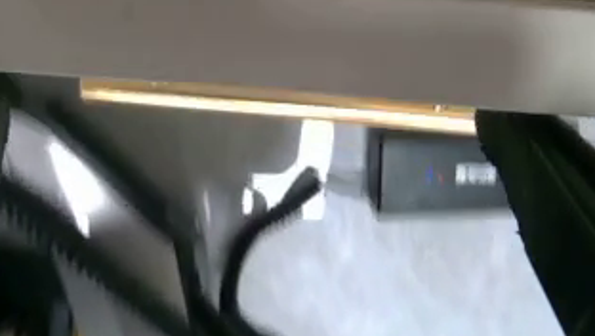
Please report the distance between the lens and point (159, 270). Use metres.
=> approximately 0.460 m
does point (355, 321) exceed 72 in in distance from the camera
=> no
